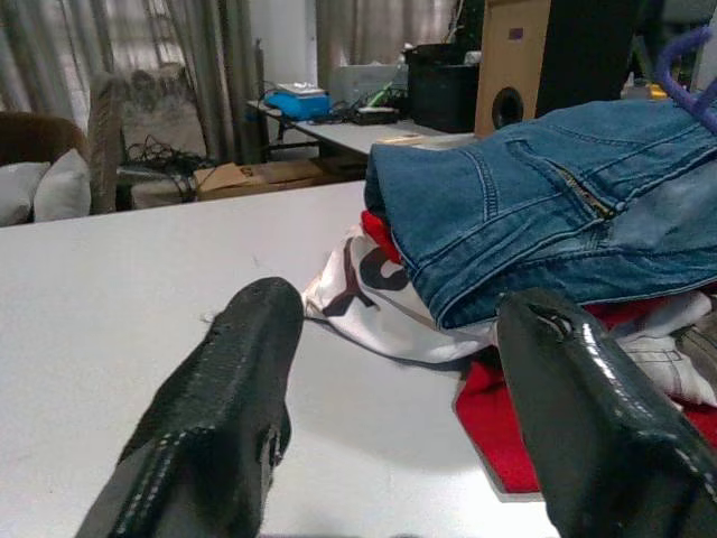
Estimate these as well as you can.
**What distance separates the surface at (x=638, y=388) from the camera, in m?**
0.06 meters.

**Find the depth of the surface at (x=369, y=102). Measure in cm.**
151 centimeters.

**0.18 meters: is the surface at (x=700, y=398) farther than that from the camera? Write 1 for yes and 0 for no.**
1

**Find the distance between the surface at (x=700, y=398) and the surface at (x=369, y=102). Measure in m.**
1.39 meters.

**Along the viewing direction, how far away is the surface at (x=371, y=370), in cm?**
35 centimeters.

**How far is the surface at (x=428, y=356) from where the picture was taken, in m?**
0.34 meters.

